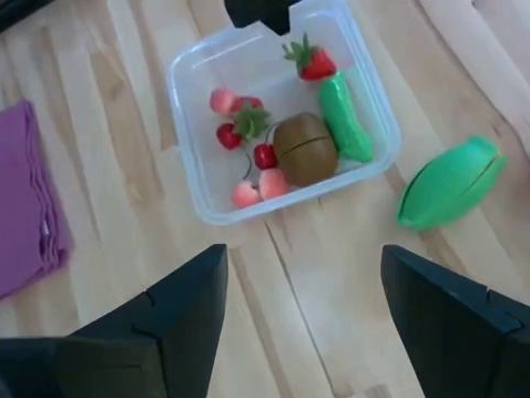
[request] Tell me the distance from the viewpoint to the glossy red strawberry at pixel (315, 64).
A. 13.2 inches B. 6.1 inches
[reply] A. 13.2 inches
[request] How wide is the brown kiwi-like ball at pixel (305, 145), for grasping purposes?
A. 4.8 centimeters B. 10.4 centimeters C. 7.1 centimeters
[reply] A. 4.8 centimeters
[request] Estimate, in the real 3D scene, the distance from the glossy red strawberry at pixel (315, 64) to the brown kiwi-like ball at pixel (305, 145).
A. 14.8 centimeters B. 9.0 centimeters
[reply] B. 9.0 centimeters
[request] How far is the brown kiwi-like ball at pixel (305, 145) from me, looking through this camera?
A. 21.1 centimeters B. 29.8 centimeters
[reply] B. 29.8 centimeters
